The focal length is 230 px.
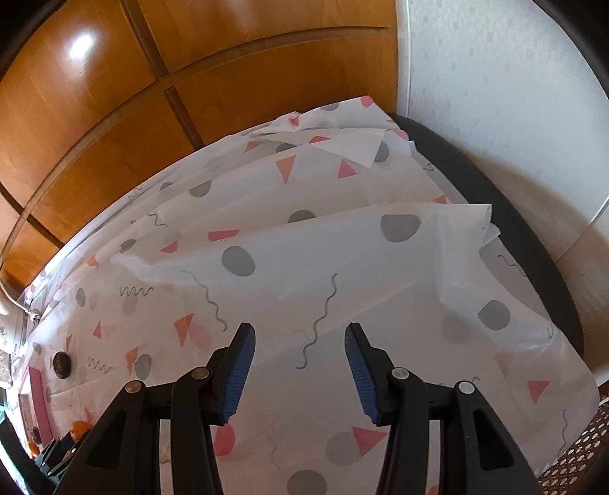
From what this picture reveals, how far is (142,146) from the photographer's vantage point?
0.268 m

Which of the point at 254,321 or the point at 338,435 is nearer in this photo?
the point at 338,435

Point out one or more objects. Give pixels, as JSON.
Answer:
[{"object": "dark fruit", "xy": [62, 364]}]

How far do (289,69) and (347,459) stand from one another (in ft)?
1.515

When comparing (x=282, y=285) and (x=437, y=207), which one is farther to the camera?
(x=282, y=285)

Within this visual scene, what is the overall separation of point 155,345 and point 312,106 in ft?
1.337

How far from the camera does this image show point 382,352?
0.290 ft

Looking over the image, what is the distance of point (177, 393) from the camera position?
0.061m

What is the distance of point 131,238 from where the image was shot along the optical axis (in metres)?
0.251

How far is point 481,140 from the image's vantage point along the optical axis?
0.763 ft

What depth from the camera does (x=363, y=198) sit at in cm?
24.0

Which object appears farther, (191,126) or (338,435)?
(191,126)

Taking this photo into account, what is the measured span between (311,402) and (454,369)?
117 mm

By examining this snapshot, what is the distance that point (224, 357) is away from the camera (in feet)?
0.282

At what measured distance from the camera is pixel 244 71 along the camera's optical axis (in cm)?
24.2

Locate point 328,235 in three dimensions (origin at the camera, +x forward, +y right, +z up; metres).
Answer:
(0.173, 0.021, 0.023)

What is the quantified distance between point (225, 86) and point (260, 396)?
381 millimetres

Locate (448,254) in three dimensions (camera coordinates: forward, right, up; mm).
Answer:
(150, 111, 9)
